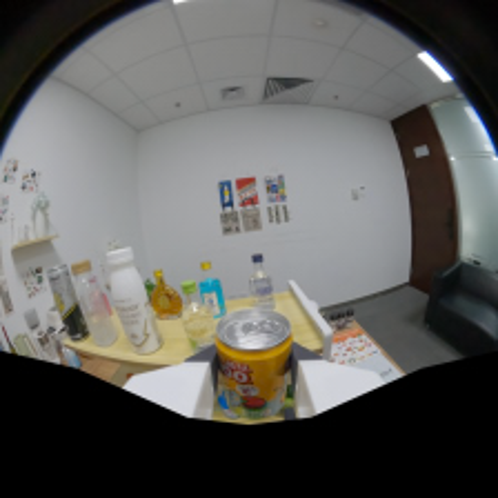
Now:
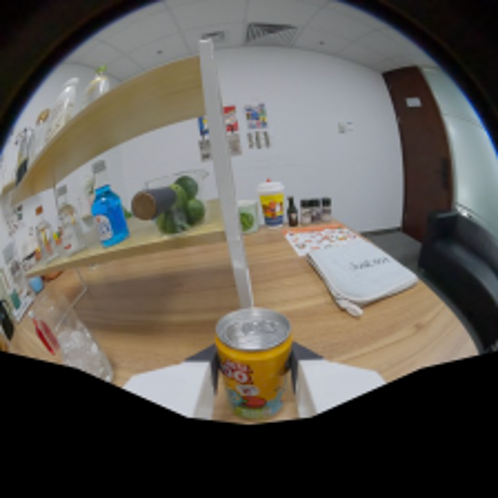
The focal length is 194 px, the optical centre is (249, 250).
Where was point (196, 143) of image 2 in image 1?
[218, 217]
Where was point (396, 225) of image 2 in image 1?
[404, 281]
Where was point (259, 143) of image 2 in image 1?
[278, 218]
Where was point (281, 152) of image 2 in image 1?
[298, 226]
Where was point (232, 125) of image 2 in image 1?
[252, 198]
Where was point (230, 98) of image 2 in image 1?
[249, 168]
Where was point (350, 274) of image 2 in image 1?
hidden
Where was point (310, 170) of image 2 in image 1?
[325, 241]
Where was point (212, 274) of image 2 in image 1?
hidden
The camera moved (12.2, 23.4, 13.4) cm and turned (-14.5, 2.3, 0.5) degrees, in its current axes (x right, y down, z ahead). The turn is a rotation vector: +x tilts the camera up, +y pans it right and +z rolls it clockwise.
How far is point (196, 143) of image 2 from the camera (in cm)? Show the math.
In image 1: (218, 217)
Lens distortion: too large to triangulate
Depth ≈ 168.2 cm
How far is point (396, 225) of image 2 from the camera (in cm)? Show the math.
In image 1: (404, 281)
Lens distortion: too large to triangulate
Depth ≈ 221.2 cm
